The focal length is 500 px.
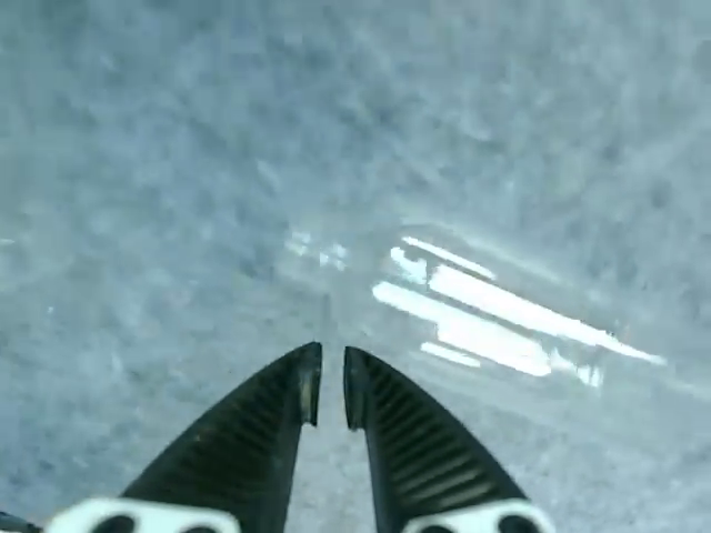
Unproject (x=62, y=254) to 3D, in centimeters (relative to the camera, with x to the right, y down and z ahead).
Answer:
(-8.7, -0.4, 14.3)

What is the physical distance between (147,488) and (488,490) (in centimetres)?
5.5

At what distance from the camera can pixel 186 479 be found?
8.3cm

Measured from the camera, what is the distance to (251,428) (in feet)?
0.32

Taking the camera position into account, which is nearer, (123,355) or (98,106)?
(98,106)

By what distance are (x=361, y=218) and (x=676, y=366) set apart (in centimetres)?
11.6

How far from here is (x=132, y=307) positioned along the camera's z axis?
0.15 meters

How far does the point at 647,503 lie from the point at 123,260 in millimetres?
200

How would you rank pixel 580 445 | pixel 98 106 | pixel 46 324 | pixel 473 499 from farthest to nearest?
pixel 580 445 → pixel 46 324 → pixel 98 106 → pixel 473 499

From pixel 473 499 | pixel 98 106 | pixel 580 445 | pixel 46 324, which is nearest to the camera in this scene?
pixel 473 499

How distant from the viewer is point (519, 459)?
0.18 meters

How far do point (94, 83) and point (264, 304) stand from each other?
0.07 metres

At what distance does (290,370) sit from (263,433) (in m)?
0.02

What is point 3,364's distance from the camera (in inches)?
6.05

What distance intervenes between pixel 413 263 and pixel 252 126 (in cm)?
6.0

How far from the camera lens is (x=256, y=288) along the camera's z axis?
15.0cm

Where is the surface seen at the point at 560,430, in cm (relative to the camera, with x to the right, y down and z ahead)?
(6.6, 5.6, 17.3)

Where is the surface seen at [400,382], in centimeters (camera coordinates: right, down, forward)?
(0.7, 2.6, 11.2)

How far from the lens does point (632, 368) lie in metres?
0.17

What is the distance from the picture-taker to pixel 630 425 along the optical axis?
6.83 inches

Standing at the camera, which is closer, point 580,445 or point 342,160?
point 342,160

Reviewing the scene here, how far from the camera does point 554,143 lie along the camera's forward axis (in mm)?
139

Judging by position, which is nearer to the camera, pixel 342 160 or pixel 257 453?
pixel 257 453
